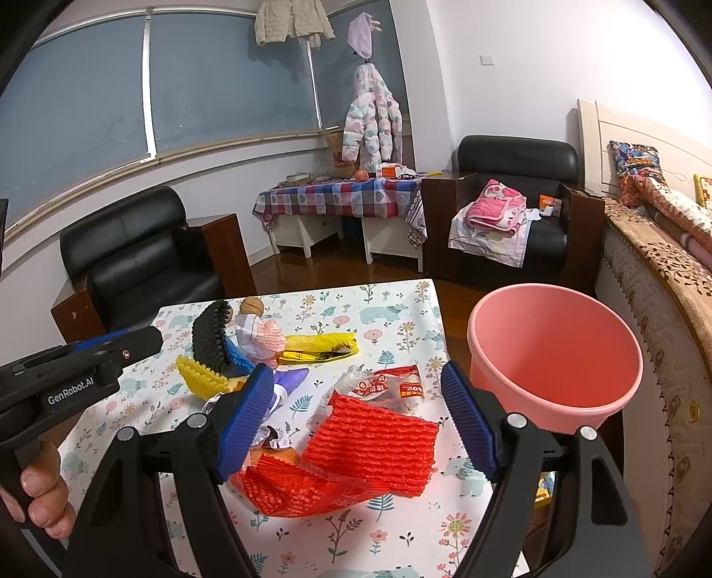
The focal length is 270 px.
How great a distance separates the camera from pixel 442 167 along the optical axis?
1.688 metres

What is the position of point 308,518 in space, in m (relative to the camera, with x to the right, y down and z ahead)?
(-0.036, 0.165, 0.149)

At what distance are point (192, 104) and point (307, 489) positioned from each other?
6.708ft

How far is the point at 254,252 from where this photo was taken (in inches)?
80.03

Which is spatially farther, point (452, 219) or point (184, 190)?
point (184, 190)

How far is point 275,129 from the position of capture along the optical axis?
73.12 inches

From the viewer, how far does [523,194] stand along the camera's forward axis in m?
1.254

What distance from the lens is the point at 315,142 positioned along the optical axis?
87.42 inches

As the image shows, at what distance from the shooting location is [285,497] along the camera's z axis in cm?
12.3

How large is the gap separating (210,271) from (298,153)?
1.564 meters

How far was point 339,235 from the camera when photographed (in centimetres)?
226.0

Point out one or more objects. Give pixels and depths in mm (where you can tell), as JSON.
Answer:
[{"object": "red mesh bag", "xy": [293, 489]}, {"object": "red-and-white snack packet", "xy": [387, 384], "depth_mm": 240}, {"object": "red foam net", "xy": [374, 444]}, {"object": "bed", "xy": [668, 248]}, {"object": "pink bucket", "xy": [556, 355], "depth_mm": 323}]

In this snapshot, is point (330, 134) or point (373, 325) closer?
point (373, 325)

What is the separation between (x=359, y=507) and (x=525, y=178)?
5.546ft

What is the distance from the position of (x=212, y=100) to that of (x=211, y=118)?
5.91 inches

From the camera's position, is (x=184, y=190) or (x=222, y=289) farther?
(x=184, y=190)

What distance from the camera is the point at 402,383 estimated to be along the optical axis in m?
0.226

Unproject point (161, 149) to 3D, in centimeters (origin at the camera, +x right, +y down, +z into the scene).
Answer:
(-119.6, -87.7, 118.1)
